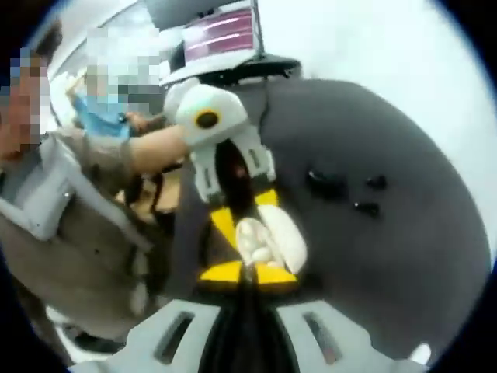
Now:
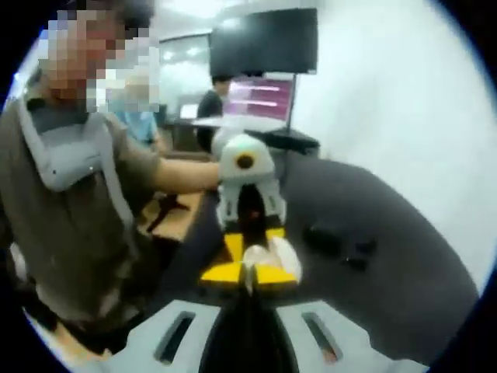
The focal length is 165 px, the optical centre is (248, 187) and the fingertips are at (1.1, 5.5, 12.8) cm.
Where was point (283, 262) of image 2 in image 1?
[280, 239]
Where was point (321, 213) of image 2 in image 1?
[317, 149]
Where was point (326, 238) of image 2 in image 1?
[327, 183]
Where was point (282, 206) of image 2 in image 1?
[267, 159]
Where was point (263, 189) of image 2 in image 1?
[241, 144]
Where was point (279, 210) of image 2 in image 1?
[265, 167]
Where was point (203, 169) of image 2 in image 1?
[174, 135]
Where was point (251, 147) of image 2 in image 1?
[210, 101]
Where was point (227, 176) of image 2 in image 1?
[194, 141]
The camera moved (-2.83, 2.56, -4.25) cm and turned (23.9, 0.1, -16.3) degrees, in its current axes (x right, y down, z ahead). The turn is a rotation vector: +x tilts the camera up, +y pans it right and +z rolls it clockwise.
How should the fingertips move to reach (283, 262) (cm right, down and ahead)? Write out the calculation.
Same point in image 1: (280, 239)
Lens distortion: small
Without the rotation = (280, 239) rotated by (-23.9, -0.1, 16.3) degrees = (257, 341)
Parallax in y = 341 − 262 = 79 px
Pixels from centre = 341 − 187 = 154 px
Depth = (focal length × move down − pixels from centre × move ahead) / parallax = (165 × 2.56 − 154 × (-4.25)) / 79 = (422.4 − (-654.5)) / 79 = 1076.9 / 79 = 13.6 cm
Right of the camera ≈ 3.2 cm
Down from the camera ≈ 6.8 cm
Offset = (right, down, depth) − fingertips = (3.2, 6.8, 13.6) − (1.1, 5.5, 12.8) = (2.1, 1.3, 0.8) cm
Between the fingers? maybe
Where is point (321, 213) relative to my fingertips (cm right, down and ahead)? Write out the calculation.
Same point in image 1: (317, 149)
Lens distortion: too large to triangulate
Depth by eye ≈ 30.5 cm
Right of the camera ≈ 14.7 cm
Down from the camera ≈ 5.2 cm
Offset = (right, down, depth) − fingertips = (14.7, 5.2, 30.5) − (1.1, 5.5, 12.8) = (13.6, -0.3, 17.7) cm
Between the fingers? no
